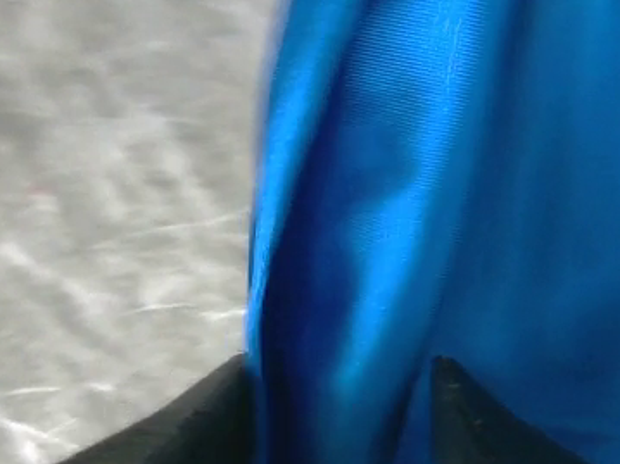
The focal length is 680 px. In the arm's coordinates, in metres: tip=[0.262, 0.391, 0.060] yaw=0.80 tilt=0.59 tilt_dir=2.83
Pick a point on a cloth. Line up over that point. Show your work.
Cloth: at (550, 173)
Spot straight below the gripper: (341, 373)
Offset right in the picture ≈ 0.039 m
Offset up in the picture ≈ 0.040 m
Picture right, in the arm's axes = (cos(yaw), sin(yaw)) = (cos(0.80), sin(0.80)) = (0.697, 0.717)
Picture up, in the arm's axes = (-sin(yaw), cos(yaw)) = (-0.717, 0.697)
Move = offset right × picture right + offset up × picture up = 0.039 × (0.697, 0.717) + 0.040 × (-0.717, 0.697) = (-0.001, 0.056) m
Goal = tip + move = (0.262, 0.391) + (-0.001, 0.056) = (0.261, 0.447) m
Distance to move = √((-0.001)² + 0.056²) = 0.056 m
Lined up before the move (within 0.02 m)? 0.056 ≥ 0.02, so no
